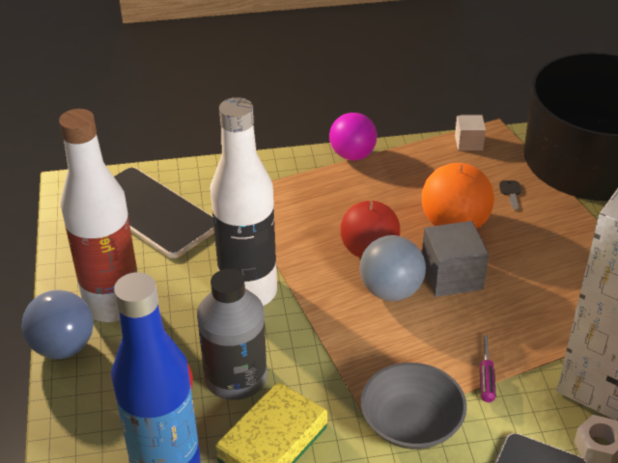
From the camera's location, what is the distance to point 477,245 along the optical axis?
103.6 cm

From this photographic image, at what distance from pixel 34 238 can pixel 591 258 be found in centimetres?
141.8

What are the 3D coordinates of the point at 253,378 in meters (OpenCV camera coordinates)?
(-0.052, 0.137, 0.951)

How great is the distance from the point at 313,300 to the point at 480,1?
185.1cm

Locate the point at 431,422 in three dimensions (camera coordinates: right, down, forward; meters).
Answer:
(0.112, 0.176, 0.931)

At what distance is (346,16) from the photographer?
2656 mm

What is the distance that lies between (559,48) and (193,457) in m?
1.930

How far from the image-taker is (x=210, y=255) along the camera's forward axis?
1.110m

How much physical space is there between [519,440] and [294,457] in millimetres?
203

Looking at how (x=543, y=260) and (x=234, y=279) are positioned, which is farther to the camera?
(x=543, y=260)

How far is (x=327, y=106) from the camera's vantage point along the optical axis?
2357 millimetres

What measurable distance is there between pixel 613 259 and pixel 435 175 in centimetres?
30.7

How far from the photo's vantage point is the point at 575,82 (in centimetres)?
125.1

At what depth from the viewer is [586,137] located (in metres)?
1.114

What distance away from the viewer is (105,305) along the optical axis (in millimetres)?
1021

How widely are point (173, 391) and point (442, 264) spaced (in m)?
0.344

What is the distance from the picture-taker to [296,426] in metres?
0.906

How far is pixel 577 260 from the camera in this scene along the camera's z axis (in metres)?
1.094

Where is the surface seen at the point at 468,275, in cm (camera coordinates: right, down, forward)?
(16.4, 4.5, 104.2)
